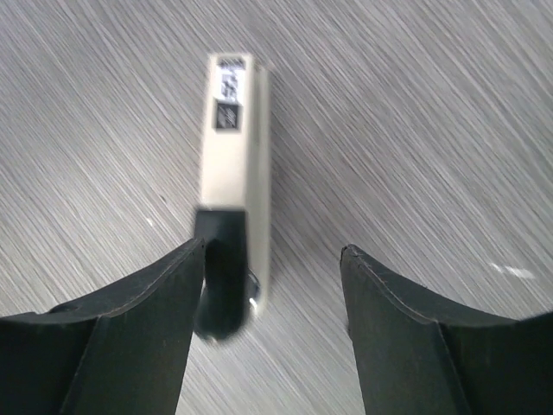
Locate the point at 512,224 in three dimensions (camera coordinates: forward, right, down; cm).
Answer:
(19.3, 13.6, 1.0)

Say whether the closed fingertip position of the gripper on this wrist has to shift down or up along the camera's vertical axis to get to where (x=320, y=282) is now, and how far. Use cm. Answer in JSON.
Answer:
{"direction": "down", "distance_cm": 2.8}

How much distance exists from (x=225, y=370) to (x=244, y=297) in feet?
0.295

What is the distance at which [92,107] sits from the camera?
0.701ft

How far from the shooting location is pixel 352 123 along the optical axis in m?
0.199

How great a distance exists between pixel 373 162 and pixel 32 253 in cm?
23.0

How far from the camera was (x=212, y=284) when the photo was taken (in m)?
0.153

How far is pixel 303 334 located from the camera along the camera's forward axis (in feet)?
0.688

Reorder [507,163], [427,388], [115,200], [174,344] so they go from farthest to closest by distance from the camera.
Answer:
[115,200] > [507,163] > [174,344] > [427,388]

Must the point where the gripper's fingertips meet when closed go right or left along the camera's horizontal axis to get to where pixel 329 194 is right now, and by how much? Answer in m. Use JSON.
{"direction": "right", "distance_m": 0.034}

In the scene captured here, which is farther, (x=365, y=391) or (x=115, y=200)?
(x=115, y=200)

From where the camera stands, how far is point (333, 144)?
20.0cm

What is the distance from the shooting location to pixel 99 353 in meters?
0.062

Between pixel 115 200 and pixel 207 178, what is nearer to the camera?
pixel 207 178

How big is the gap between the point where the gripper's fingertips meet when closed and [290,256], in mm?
60

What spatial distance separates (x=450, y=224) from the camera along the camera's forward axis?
0.197 metres

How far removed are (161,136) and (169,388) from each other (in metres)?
0.152

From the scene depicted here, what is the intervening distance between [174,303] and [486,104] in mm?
195

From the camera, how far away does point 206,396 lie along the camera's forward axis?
21.9cm

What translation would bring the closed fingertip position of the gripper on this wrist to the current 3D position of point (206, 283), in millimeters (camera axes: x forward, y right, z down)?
(4, -30, 16)

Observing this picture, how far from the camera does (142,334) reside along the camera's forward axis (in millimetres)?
81

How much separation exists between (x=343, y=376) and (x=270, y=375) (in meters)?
0.046

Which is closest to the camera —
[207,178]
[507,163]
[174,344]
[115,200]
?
[174,344]

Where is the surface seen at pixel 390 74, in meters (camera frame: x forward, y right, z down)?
(0.195, 0.065, -0.077)

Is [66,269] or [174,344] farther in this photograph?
[66,269]

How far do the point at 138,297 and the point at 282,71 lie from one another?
0.161 metres

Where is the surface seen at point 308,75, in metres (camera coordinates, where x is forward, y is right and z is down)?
(0.199, 0.018, -0.078)
